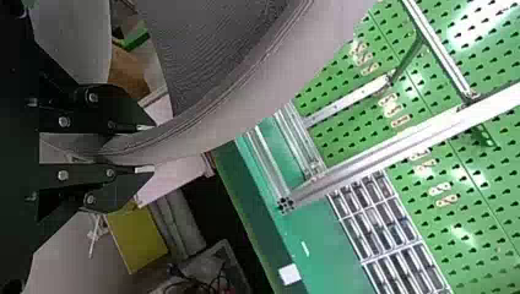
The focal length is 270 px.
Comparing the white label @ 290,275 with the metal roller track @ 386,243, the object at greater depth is the metal roller track.
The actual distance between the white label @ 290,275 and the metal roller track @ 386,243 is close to 76.2 cm.
